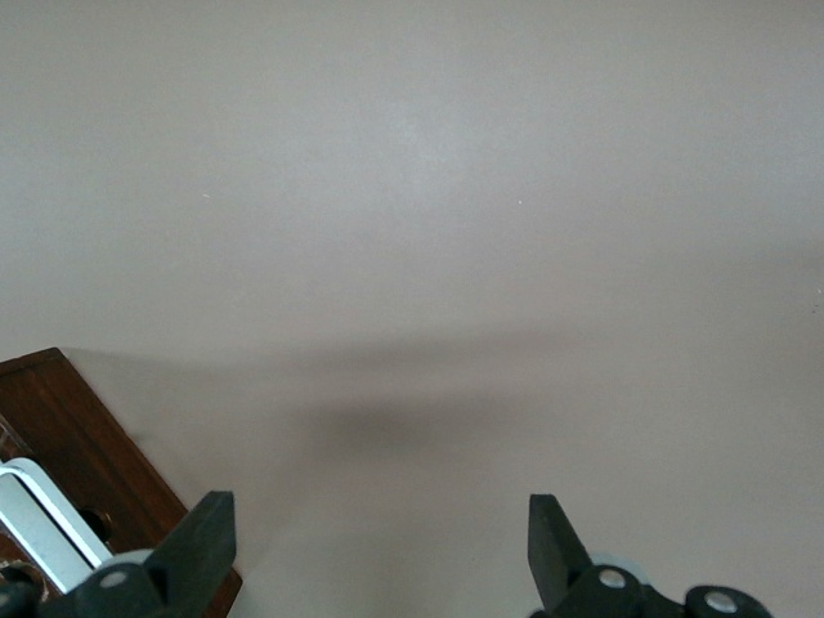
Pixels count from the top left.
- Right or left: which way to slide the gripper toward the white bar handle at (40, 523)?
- The lateral correction needed for the white bar handle at (40, 523) is to the left.
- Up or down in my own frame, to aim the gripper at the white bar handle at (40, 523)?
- In the gripper frame, the vertical direction toward the white bar handle at (40, 523) is down.
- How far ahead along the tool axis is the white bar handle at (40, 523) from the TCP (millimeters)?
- Projected onto the approach axis, the distance from the fingertips to the white bar handle at (40, 523) comes to 226 mm.
